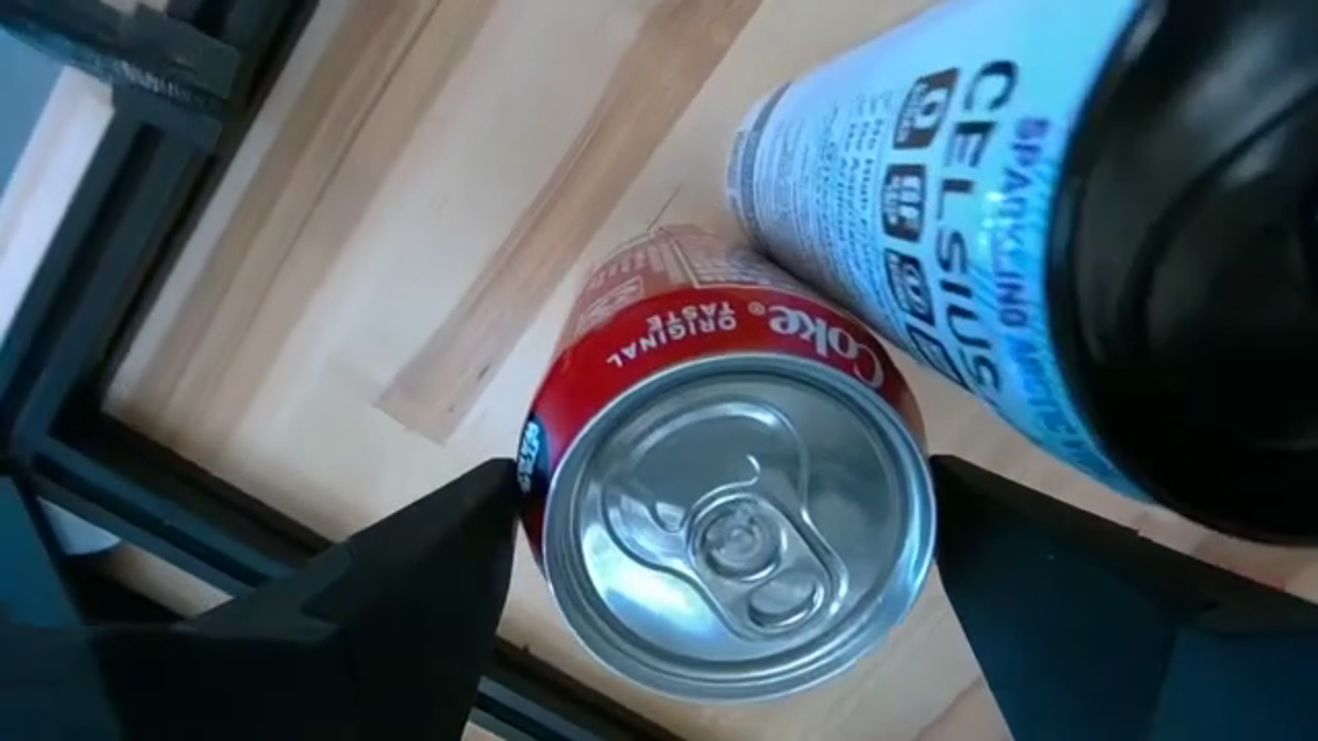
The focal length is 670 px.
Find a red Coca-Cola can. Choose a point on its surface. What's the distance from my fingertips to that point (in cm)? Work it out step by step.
Where the fingertips would meet: pixel (725, 493), depth ≈ 11.0 cm
Red Coca-Cola can: pixel (719, 484), depth ≈ 8.9 cm
Ahead = object depth - fingertip depth = 8.9 - 11.0 = -2.1 cm
Right of the fingertips ≈ -0.3 cm
Down from the fingertips ≈ -0.5 cm
Distance = sqrt(ahead^2 + right^2 + down^2) = sqrt((-2.1)^2 + (-0.3)^2 + (-0.5)^2) = 2.2 cm
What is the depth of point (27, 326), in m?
0.177
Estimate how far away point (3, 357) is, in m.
0.180
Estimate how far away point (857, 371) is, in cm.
8.7
